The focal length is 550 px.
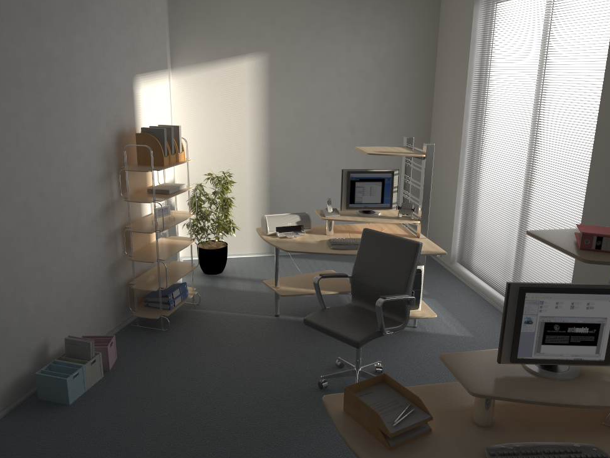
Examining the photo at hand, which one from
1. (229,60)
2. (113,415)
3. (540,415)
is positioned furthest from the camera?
(229,60)

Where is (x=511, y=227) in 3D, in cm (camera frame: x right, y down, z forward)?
(191, -1, 510)

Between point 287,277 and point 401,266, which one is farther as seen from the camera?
point 287,277

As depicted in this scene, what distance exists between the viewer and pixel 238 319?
4947 mm

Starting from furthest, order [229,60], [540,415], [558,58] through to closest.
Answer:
1. [229,60]
2. [558,58]
3. [540,415]

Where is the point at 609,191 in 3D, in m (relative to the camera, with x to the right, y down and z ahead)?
(2.09, -0.25, 3.79)

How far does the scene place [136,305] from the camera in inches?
191

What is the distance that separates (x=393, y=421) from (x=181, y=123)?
4.62 meters

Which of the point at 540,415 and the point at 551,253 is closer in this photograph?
the point at 540,415

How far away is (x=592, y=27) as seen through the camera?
4.14 meters

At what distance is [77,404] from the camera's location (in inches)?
144

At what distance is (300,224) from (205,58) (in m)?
2.25

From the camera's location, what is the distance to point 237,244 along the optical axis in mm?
6550

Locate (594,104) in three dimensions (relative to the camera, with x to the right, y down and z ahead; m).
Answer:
(2.09, -0.90, 3.99)

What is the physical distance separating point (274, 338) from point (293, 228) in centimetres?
101

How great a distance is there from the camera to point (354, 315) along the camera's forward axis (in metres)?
3.82

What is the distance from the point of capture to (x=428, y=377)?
13.3 ft

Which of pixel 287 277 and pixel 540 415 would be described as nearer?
pixel 540 415

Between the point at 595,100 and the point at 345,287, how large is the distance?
97.8 inches

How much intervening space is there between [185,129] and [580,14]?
3931 mm

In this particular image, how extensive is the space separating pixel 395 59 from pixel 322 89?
91cm

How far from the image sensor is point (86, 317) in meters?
4.29

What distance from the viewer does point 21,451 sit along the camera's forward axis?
126 inches
